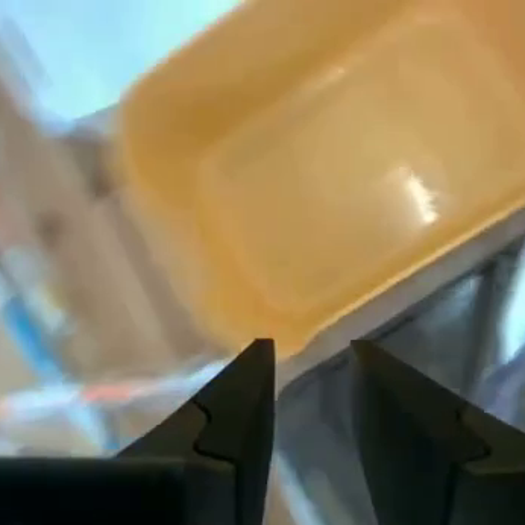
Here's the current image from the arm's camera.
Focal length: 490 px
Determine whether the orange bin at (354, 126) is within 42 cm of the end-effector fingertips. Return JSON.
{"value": true}
